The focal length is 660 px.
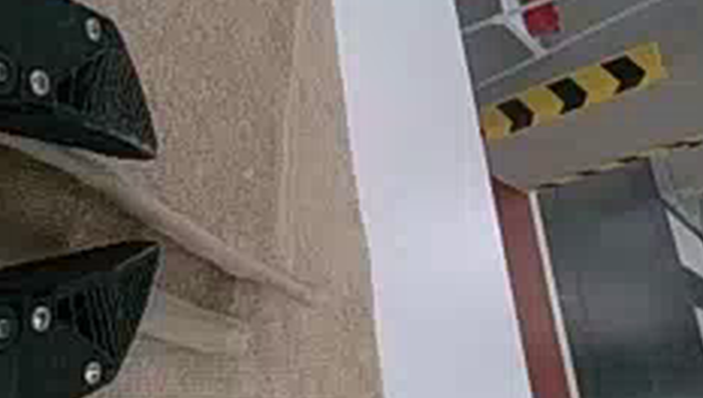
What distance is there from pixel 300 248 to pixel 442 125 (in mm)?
213

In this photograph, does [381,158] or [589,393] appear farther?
[589,393]

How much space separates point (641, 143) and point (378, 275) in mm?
2485

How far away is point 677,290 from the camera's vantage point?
5.621 metres

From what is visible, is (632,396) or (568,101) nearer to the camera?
(568,101)

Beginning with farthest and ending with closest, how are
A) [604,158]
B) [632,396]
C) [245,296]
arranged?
1. [632,396]
2. [604,158]
3. [245,296]

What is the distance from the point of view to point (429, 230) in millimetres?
424

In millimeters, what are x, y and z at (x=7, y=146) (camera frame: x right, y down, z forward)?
(-101, -16, 196)

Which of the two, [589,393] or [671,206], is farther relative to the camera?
[671,206]

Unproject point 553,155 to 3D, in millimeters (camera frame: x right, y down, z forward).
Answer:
(812, -176, 2594)

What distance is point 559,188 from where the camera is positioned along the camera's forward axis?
3.586 meters

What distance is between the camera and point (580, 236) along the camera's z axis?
3.650 m

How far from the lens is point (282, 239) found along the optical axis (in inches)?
11.78

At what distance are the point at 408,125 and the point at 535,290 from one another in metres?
2.567

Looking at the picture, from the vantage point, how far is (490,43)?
7.611 feet

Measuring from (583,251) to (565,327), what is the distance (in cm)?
75.4

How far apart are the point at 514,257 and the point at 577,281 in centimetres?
80.9

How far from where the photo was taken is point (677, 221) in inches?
265.47

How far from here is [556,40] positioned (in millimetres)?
2145

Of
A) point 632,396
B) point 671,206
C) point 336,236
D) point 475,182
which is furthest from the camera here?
point 671,206

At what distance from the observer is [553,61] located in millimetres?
2155

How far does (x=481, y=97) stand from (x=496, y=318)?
1941mm

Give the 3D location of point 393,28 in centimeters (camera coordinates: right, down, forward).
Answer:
(3.1, -12.3, 47.0)
